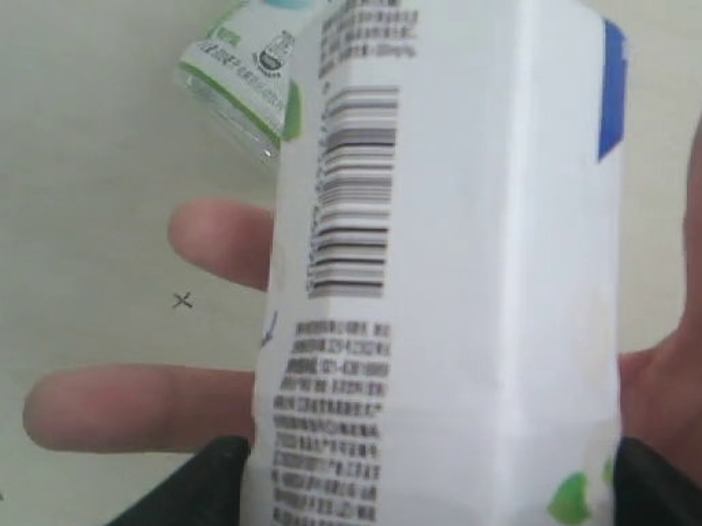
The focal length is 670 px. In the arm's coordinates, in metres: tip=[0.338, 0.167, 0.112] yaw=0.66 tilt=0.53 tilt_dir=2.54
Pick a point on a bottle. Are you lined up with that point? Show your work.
Bottle: pixel (427, 503)
Where the gripper would land: (420, 479)
Gap right in the picture: about 0.008 m
Gap up in the picture: about 0.002 m
Picture right, in the arm's axes = (cos(yaw), sin(yaw)) = (cos(0.66), sin(0.66)) = (0.790, 0.613)
Picture up, in the arm's axes = (-sin(yaw), cos(yaw)) = (-0.613, 0.790)
Move = gap right * picture right + gap up * picture up = 0.008 * (0.790, 0.613) + 0.002 * (-0.613, 0.790) = (0.005, 0.006) m
Target = tip + move = (0.338, 0.167) + (0.005, 0.006) = (0.343, 0.173) m
Distance to move = sqrt(0.005^2 + 0.006^2) = 0.008 m
Lined up (within 0.02 m)? 0.008 < 0.02, so yes
